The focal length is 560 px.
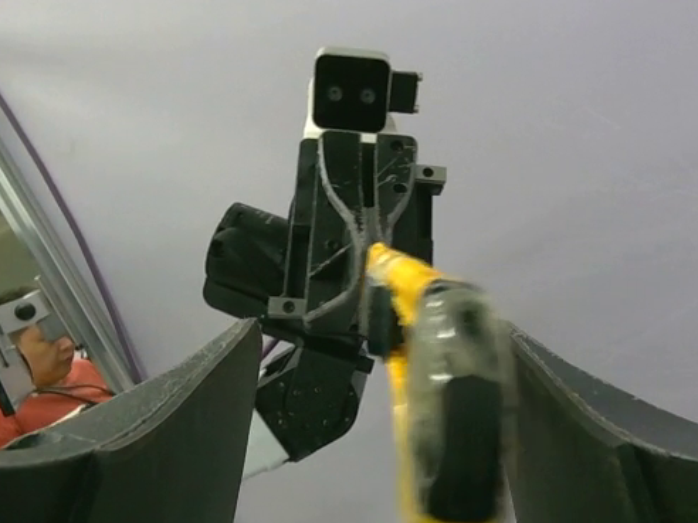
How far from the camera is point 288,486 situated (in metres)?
0.772

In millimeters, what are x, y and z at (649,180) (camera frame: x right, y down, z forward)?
(351, -95, 626)

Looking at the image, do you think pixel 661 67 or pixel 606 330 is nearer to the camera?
pixel 661 67

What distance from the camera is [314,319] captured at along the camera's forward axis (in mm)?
254

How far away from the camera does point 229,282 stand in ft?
1.114

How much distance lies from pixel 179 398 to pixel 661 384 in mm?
730

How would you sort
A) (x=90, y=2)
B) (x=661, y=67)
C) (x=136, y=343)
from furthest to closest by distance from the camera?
(x=136, y=343), (x=90, y=2), (x=661, y=67)

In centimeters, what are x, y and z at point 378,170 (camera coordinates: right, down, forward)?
(1.4, -4.4, 26.9)

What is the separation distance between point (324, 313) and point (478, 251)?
453 millimetres

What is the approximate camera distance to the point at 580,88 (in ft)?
2.012

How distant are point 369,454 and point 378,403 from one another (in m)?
0.076

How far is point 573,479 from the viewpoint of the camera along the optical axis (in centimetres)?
8.4

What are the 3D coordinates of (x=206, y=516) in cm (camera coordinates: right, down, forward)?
(-2.6, 4.7, 10.4)

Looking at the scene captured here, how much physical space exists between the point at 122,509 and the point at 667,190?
69.4 centimetres

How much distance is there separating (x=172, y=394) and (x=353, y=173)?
18.4 centimetres

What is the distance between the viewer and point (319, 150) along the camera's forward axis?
277 millimetres

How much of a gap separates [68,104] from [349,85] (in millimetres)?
521

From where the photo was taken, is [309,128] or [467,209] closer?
[309,128]

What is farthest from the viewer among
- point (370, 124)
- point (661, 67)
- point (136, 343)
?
point (136, 343)

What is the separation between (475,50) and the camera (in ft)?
2.026

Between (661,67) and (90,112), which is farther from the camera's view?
(90,112)

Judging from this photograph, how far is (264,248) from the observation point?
337mm

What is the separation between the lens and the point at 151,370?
0.746 metres
